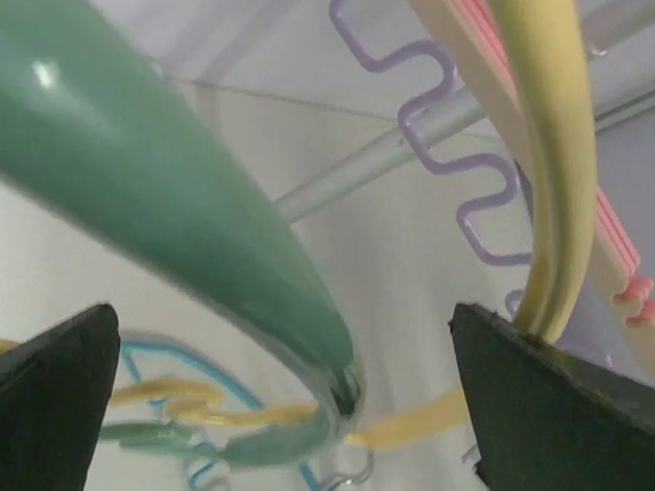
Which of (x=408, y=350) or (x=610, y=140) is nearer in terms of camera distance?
(x=408, y=350)

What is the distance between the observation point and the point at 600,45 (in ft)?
1.033

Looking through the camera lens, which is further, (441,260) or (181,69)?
(441,260)

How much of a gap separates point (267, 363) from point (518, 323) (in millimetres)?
460

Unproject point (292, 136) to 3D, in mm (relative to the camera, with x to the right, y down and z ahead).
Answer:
(-40, -121, 673)

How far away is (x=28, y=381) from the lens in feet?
0.323

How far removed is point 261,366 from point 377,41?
0.336 meters

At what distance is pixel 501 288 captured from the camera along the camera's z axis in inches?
33.11

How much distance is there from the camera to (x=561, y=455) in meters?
0.095

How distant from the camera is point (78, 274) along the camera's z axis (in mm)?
478

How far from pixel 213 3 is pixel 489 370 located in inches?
17.83

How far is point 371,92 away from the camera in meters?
0.708

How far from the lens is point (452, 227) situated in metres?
0.809

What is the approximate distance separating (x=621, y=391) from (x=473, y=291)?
2.362 ft

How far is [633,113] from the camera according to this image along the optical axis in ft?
2.829

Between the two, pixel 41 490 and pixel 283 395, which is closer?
pixel 41 490

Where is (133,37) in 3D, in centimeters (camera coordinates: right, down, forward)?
(-17.0, -18.2, 51.7)

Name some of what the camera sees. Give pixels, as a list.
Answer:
- yellow hanger (551,114)
